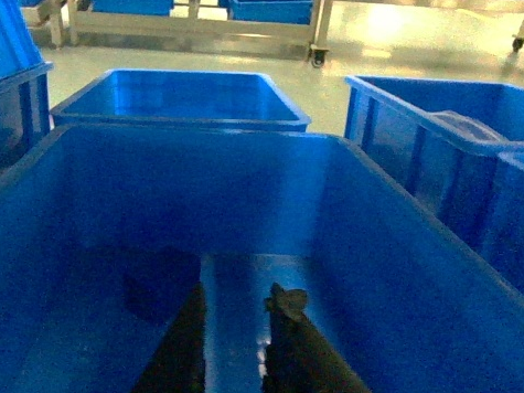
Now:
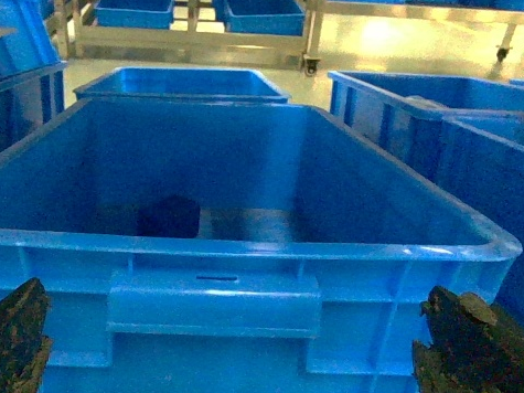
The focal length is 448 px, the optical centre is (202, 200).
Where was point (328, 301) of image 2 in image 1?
out of view
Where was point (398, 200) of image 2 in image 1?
[481, 322]
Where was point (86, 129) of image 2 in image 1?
[62, 167]
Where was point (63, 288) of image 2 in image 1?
out of view
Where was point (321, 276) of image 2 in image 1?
out of view
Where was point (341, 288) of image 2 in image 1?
out of view
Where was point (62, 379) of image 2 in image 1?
out of view
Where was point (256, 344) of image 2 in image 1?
out of view
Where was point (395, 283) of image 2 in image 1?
out of view
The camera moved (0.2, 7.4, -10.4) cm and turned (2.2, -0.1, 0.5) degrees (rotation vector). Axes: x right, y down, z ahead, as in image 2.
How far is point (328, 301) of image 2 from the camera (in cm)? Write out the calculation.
Same point in image 1: out of view, so can't triangulate
Estimated depth ≈ 22.4 cm
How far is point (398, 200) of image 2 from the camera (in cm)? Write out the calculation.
Same point in image 1: (481, 322)
Lens distortion: small
Corrected for the turn = (481, 322) rotated by (-2.2, 0.1, -0.5) degrees = (486, 338)
Shift in y = 338 - 200 = 138 px
Pixels from centre = 338 - 200 = 138 px
Depth = (focal length · move down - pixels from centre · move ahead) / shift = (448 · 7.4 - 138 · (-10.4)) / 138 = (3315.2 - (-1435.2)) / 138 = 4750.4 / 138 = 34.4 cm
